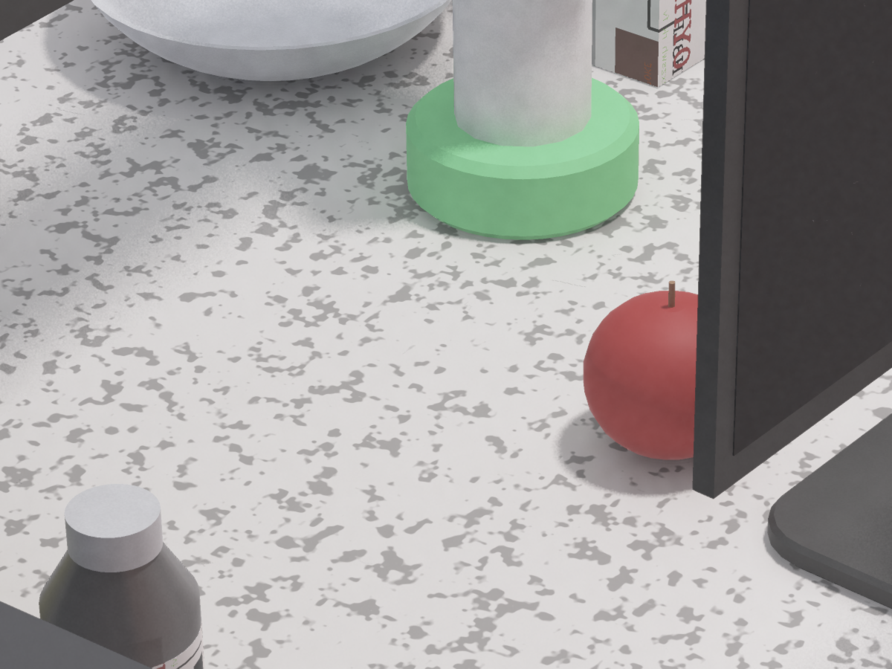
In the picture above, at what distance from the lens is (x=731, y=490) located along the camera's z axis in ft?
4.165

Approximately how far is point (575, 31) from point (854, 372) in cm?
37.4

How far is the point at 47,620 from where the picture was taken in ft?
3.533

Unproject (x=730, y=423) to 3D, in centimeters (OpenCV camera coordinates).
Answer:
(8.5, 2.6, 102.0)

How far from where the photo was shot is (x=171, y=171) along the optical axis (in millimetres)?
1486

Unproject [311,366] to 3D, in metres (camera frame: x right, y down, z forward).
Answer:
(-0.053, 0.013, 1.348)

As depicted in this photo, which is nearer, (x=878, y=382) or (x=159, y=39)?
(x=878, y=382)

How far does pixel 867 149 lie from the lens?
1029 mm

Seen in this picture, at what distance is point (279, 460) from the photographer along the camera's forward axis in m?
1.291

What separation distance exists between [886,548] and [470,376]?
0.200 metres

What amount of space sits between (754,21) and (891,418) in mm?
366

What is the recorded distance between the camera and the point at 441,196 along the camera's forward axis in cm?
143.2

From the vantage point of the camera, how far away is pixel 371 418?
131.5 centimetres

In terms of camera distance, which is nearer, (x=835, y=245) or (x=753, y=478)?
(x=835, y=245)

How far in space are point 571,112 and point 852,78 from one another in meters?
0.426

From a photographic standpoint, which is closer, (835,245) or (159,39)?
(835,245)

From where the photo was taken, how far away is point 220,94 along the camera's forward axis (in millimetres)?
1548
